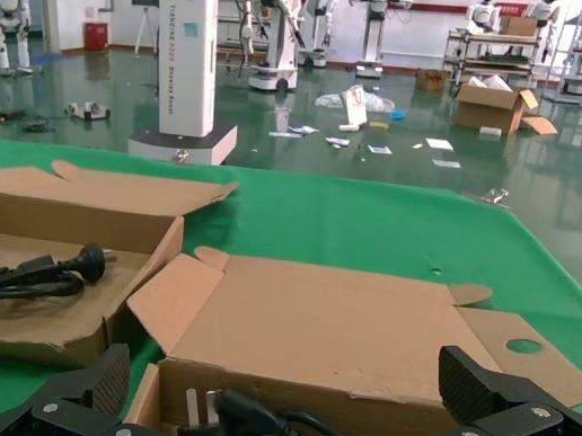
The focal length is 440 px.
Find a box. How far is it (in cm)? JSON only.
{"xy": [340, 345], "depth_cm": 32.7}
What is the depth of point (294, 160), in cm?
322.1
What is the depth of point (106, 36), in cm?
724.5
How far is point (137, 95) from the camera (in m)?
5.142
